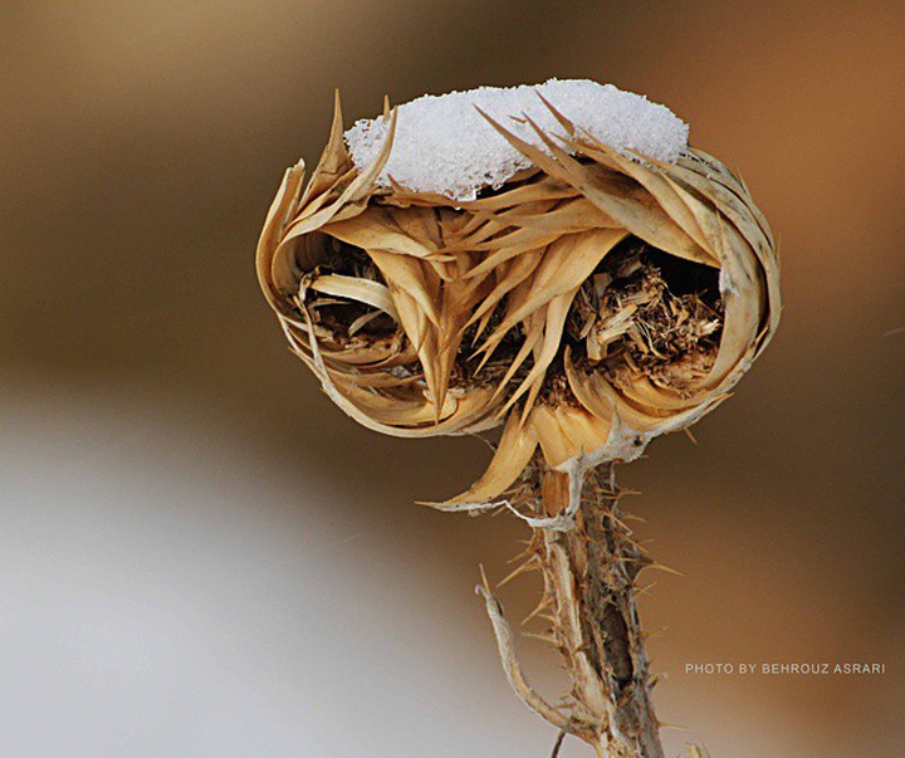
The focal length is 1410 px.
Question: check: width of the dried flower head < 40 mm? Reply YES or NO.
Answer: NO

